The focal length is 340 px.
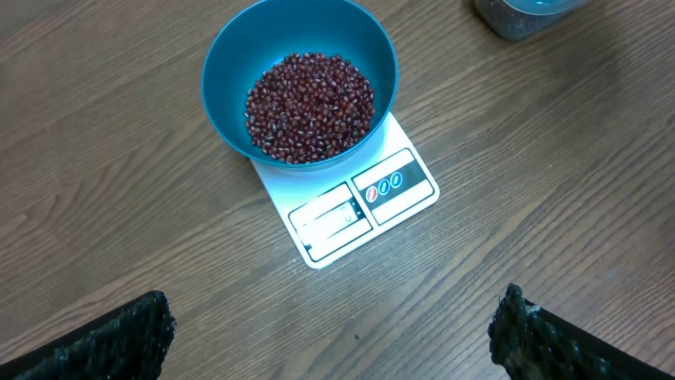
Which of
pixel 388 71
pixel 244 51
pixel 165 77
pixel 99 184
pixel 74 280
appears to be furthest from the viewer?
pixel 165 77

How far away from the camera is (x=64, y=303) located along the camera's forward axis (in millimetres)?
349

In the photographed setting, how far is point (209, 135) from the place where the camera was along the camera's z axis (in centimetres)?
39.0

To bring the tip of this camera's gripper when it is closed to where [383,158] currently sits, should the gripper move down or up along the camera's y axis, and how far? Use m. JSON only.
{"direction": "up", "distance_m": 0.067}

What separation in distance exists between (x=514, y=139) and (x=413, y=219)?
0.142 m

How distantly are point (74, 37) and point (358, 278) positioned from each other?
1.538 ft

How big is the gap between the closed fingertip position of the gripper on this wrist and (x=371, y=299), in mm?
252

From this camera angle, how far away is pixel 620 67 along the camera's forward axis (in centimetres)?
38.4

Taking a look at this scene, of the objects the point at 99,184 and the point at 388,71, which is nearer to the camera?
the point at 388,71

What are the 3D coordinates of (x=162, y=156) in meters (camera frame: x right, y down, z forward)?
(-0.200, -0.039, 0.386)

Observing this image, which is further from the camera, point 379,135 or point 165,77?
point 165,77

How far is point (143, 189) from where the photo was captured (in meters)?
0.377

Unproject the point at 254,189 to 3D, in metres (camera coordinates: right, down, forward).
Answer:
(-0.091, -0.002, 0.370)

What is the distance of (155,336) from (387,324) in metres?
0.272

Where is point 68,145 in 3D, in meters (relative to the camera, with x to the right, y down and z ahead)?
(-0.318, -0.054, 0.397)

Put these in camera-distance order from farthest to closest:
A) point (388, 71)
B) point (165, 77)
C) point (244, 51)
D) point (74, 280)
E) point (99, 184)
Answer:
point (165, 77) → point (99, 184) → point (74, 280) → point (244, 51) → point (388, 71)

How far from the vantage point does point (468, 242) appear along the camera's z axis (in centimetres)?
34.4

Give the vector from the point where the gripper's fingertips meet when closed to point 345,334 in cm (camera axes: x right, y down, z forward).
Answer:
(0.7, 10.3, 23.2)

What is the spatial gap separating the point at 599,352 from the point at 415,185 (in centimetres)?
28.5

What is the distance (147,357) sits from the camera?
8.5 centimetres

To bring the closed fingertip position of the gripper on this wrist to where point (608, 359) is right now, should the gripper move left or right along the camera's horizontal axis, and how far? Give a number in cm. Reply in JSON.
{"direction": "right", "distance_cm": 4.9}

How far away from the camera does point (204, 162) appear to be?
38.2cm

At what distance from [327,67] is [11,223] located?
38.7 centimetres

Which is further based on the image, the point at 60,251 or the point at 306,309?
the point at 60,251

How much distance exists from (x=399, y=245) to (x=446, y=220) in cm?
5.6

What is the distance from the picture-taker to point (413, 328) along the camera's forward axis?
32.6 cm

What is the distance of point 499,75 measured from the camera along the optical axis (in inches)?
15.35
